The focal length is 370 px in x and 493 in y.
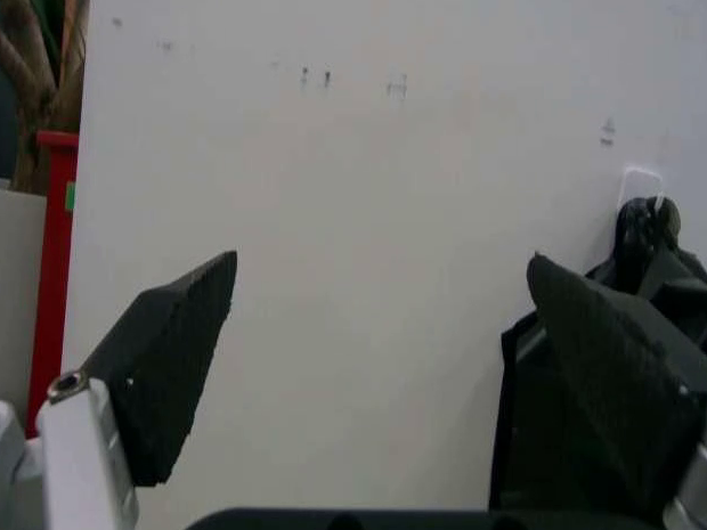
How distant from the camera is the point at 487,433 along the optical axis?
49.3 cm

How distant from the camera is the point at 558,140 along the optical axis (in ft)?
1.583

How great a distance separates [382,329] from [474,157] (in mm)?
210

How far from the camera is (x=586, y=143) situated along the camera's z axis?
48.1 cm

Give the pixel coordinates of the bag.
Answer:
(677, 279)

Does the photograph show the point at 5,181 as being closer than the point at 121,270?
No

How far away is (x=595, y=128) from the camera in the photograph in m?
0.480

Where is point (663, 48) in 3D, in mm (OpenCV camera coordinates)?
(399, -210, 475)

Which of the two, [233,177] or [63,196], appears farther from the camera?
[63,196]

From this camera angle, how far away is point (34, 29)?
83.0 centimetres

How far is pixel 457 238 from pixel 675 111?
305 mm

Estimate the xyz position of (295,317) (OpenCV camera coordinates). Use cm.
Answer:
(-7.7, 5.3, 49.7)

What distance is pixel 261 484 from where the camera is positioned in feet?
1.649

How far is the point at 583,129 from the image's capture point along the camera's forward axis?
48.1cm

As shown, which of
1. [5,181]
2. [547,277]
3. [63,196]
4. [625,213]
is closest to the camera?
[547,277]

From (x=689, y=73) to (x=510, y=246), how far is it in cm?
28.0

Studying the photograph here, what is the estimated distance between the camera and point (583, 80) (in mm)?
479

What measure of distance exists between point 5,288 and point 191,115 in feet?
1.711
